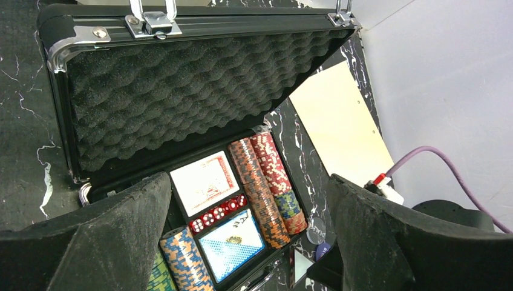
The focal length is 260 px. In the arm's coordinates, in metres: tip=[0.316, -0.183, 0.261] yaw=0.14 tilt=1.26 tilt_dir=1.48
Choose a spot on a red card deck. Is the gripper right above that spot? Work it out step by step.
Red card deck: at (202, 182)
Where the gripper would land: (140, 207)
Gap right in the image ≈ 0.073 m
Gap up in the image ≈ 0.037 m
Image right, in the arm's axes = (cos(yaw), sin(yaw)) = (cos(0.14), sin(0.14)) = (0.990, 0.140)
Image up, in the arm's axes = (-sin(yaw), cos(yaw)) = (-0.140, 0.990)
Move = gap right × image right + gap up × image up = 0.073 × (0.990, 0.140) + 0.037 × (-0.140, 0.990) = (0.067, 0.047) m
New position = tip + move = (0.316, -0.183) + (0.067, 0.047) = (0.383, -0.136) m
Length of the move = √(0.067² + 0.047²) = 0.082 m
Lined up (within 0.02 m)? 0.082 ≥ 0.02, so no
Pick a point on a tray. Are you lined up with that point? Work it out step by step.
Tray: at (244, 209)
Where the gripper would land: (140, 207)
Gap right in the image ≈ 0.145 m
Gap up in the image ≈ 0.004 m
Image right, in the arm's axes = (cos(yaw), sin(yaw)) = (cos(0.14), sin(0.14)) = (0.990, 0.140)
Image up, in the arm's axes = (-sin(yaw), cos(yaw)) = (-0.140, 0.990)
Move = gap right × image right + gap up × image up = 0.145 × (0.990, 0.140) + 0.004 × (-0.140, 0.990) = (0.143, 0.024) m
New position = tip + move = (0.316, -0.183) + (0.143, 0.024) = (0.459, -0.159) m
Length of the move = √(0.143² + 0.024²) = 0.145 m
Lined up (within 0.02 m)? 0.145 ≥ 0.02, so no
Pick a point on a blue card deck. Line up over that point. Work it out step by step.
Blue card deck: at (233, 243)
Where the gripper would land: (140, 207)
Gap right in the image ≈ 0.125 m
Gap up in the image ≈ -0.045 m
Image right, in the arm's axes = (cos(yaw), sin(yaw)) = (cos(0.14), sin(0.14)) = (0.990, 0.140)
Image up, in the arm's axes = (-sin(yaw), cos(yaw)) = (-0.140, 0.990)
Move = gap right × image right + gap up × image up = 0.125 × (0.990, 0.140) + (-0.045) × (-0.140, 0.990) = (0.130, -0.027) m
New position = tip + move = (0.316, -0.183) + (0.130, -0.027) = (0.446, -0.210) m
Length of the move = √(0.130² + (-0.027)²) = 0.133 m
Already lined up (within 0.02 m)? 0.133 ≥ 0.02, so no
